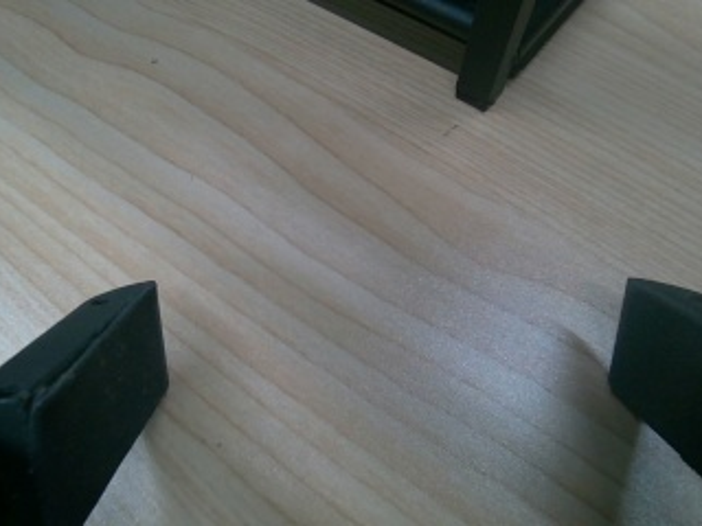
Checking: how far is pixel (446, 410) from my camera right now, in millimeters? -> About 89 mm
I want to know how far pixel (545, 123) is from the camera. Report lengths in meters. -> About 0.122 m
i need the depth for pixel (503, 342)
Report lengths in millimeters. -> About 96 mm
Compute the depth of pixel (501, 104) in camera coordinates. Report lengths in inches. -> About 4.9 in
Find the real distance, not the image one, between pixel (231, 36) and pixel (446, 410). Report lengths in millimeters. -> About 116 mm
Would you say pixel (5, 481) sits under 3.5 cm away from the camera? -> Nope
